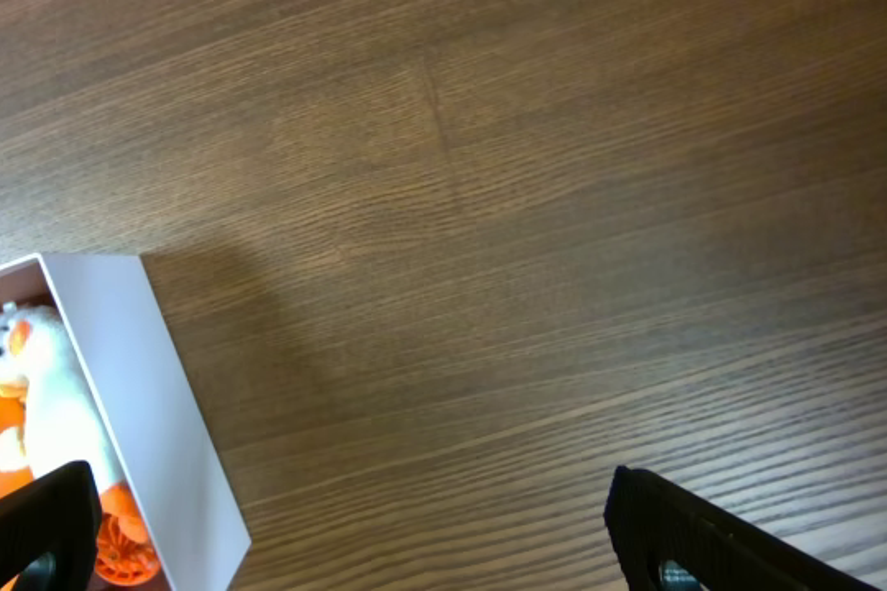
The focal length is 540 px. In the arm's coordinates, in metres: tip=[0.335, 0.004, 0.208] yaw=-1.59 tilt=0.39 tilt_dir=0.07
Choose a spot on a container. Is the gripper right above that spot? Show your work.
Container: at (166, 409)
Going straight down, the gripper lands at: (383, 337)
Offset right in the picture ≈ -0.116 m
Offset up in the picture ≈ -0.036 m
Picture right, in the arm's axes = (cos(yaw), sin(yaw)) = (cos(-1.59), sin(-1.59)) = (-0.019, -1.000)
Picture up, in the arm's axes = (-sin(yaw), cos(yaw)) = (1.000, -0.019)
Move = offset right · picture right + offset up · picture up = -0.116 · (-0.019, -1.000) + (-0.036) · (1.000, -0.019) = (-0.034, 0.117) m
Goal = tip + move = (0.335, 0.004) + (-0.034, 0.117) = (0.301, 0.121) m
Distance to move = √((-0.034)² + 0.117²) = 0.122 m
Lined up (within 0.02 m)? 0.122 ≥ 0.02, so no
